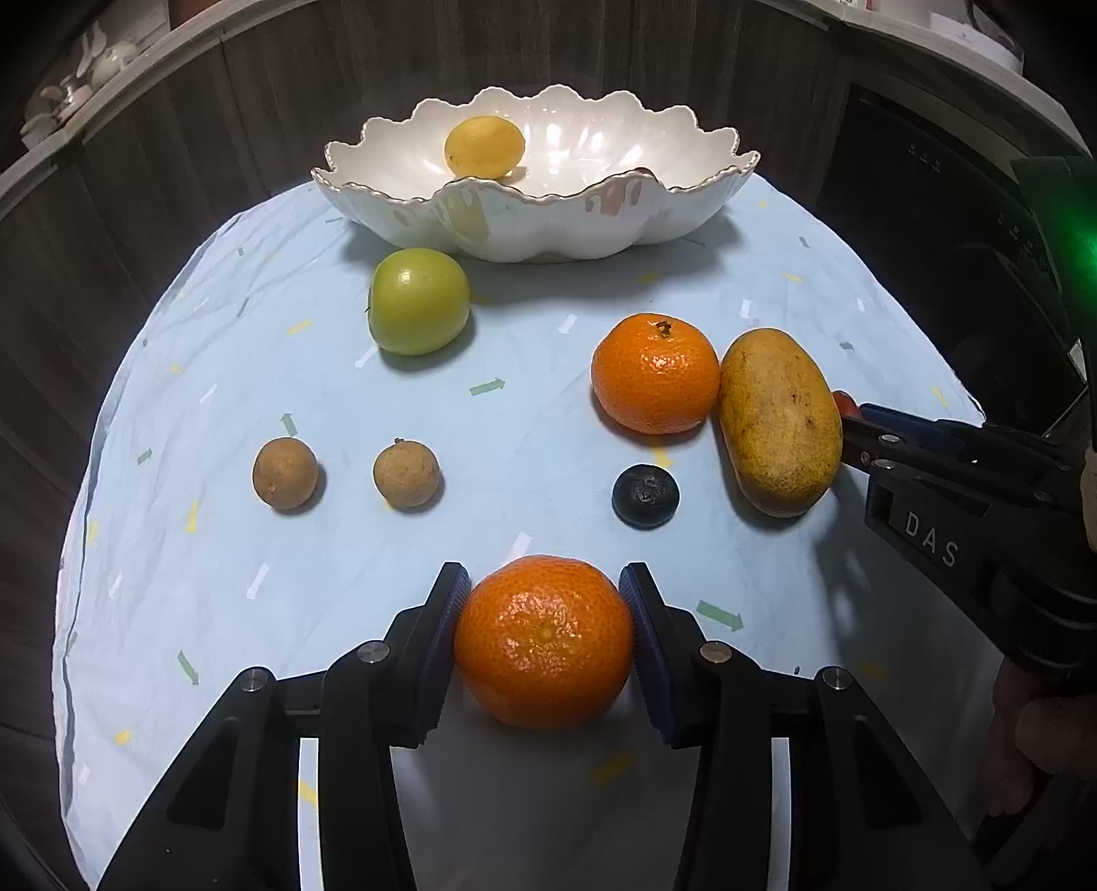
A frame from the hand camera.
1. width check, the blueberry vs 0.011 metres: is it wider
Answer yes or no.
yes
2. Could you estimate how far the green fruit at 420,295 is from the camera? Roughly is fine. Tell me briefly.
It's 0.15 metres away.
